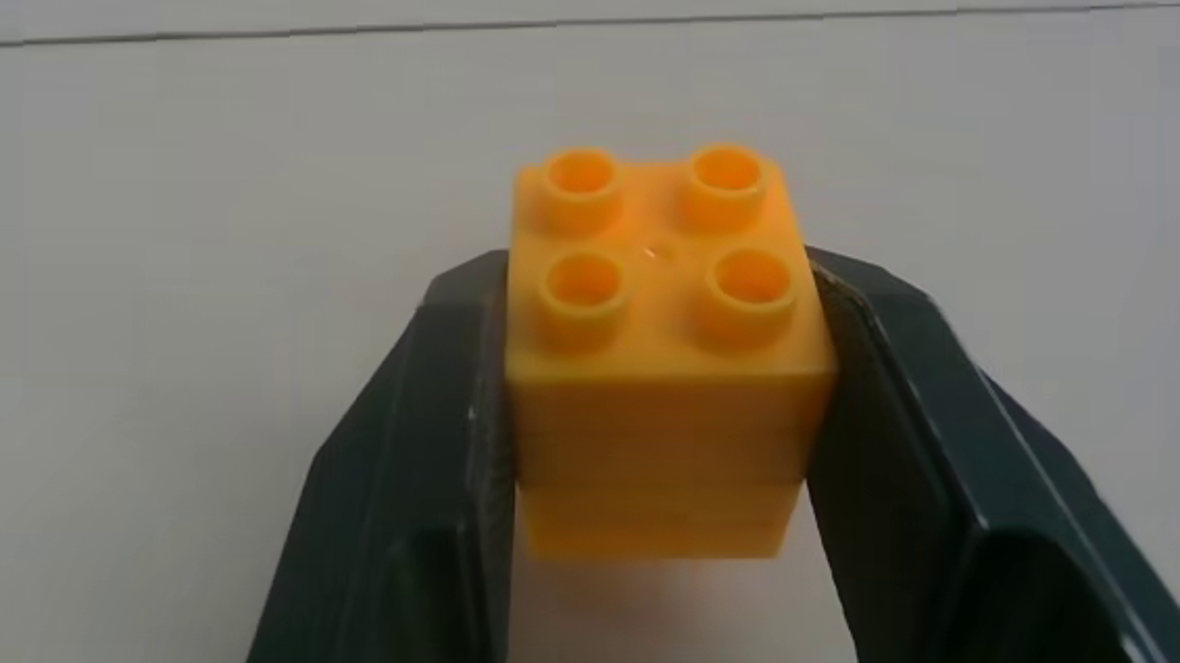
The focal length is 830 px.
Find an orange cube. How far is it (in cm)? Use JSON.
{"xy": [666, 338], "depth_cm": 7.7}
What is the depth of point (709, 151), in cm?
8.9
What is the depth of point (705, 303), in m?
0.076
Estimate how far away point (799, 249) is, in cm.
8.3
